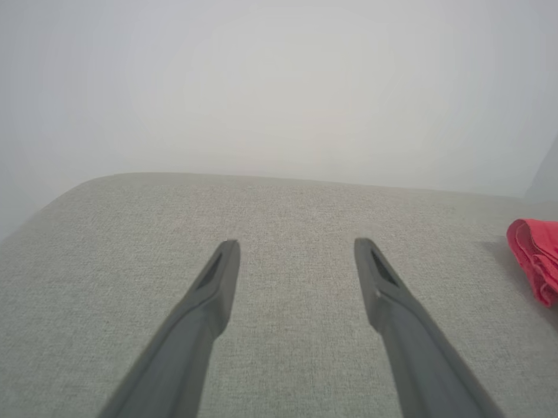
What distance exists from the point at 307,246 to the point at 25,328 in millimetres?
248

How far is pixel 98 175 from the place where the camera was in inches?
27.88

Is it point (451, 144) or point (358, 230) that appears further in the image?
point (451, 144)

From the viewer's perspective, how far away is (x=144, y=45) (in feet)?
1.815

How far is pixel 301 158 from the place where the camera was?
0.671 meters

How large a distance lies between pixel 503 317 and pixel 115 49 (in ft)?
2.402

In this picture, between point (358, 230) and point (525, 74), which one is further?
point (525, 74)

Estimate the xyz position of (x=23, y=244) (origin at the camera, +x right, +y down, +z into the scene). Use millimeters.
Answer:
(-283, 40, 334)

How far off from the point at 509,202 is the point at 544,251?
234 mm

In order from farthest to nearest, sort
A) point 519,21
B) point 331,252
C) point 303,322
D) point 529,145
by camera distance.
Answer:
point 529,145
point 519,21
point 331,252
point 303,322

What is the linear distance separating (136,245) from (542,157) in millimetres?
880

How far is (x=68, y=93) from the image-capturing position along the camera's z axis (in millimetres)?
609

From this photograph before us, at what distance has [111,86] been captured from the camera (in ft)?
1.965

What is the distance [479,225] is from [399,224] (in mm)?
119

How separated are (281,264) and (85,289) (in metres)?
0.175

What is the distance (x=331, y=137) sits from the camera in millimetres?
640

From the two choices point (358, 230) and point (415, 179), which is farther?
point (415, 179)

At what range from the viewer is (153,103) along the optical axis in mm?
615

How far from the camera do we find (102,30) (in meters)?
0.541

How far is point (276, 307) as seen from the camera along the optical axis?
9.71 inches

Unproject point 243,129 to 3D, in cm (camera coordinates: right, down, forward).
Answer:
(-7.6, -17.8, 63.7)

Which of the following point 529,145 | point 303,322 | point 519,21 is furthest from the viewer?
point 529,145

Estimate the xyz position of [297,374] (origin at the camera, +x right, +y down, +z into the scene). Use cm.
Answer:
(1.4, 11.6, 20.3)
